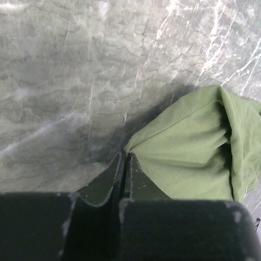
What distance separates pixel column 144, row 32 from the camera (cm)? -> I'd say 16.5 cm.
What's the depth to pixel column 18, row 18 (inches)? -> It's roughly 4.5 in from the lens.
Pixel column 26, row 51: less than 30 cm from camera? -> yep
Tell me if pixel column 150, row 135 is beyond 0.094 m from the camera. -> yep
